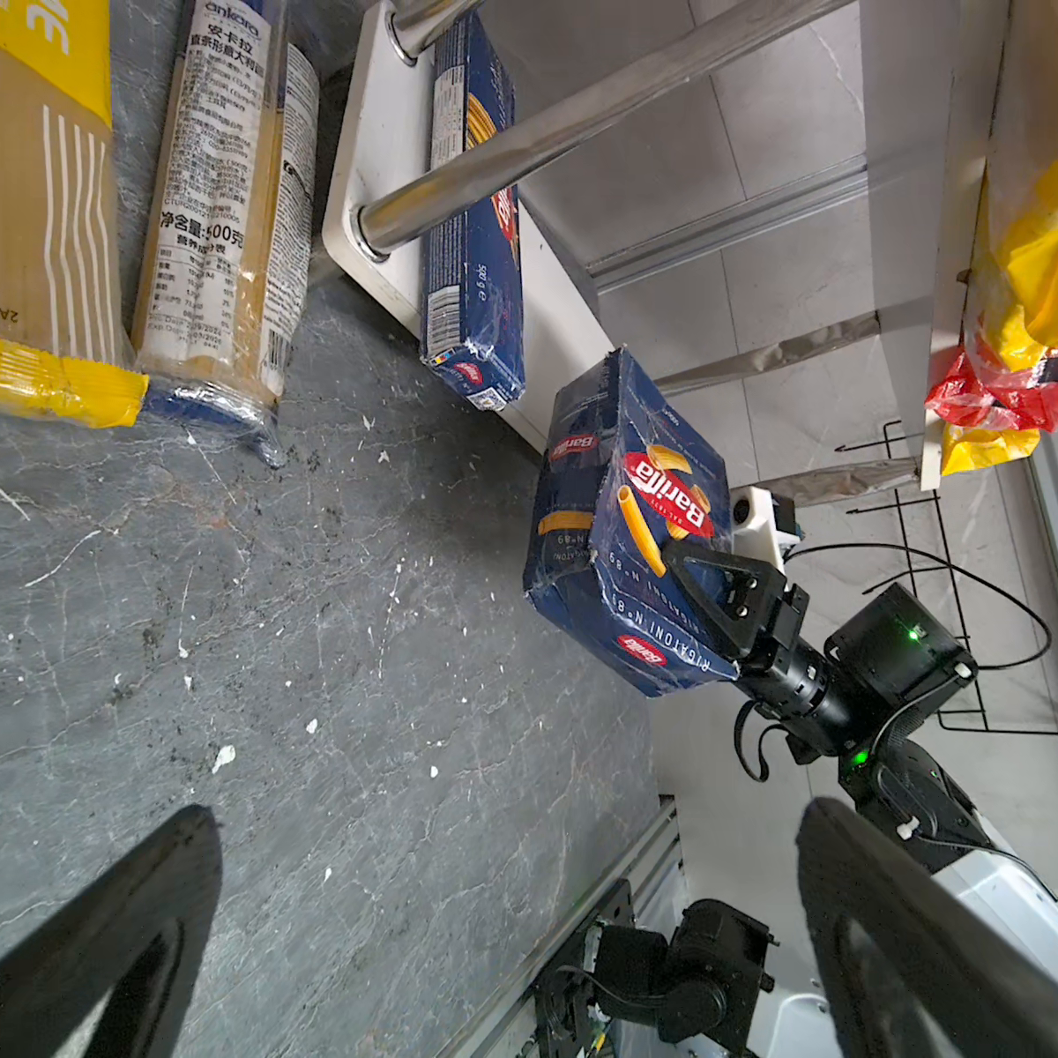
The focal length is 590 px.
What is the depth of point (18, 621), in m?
0.217
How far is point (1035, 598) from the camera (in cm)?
64.7
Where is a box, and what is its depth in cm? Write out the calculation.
Position in the image: (632, 482)
Endpoints: (618, 351), (632, 683)
Span in the image = sqrt((632 - 618)^2 + (683 - 351)^2) = 332 px
Physical span ≈ 21.0 cm
Distance = focal length * physical span / span in the image = 590 * 21.0 / 332 = 37.3 cm
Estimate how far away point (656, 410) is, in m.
0.442
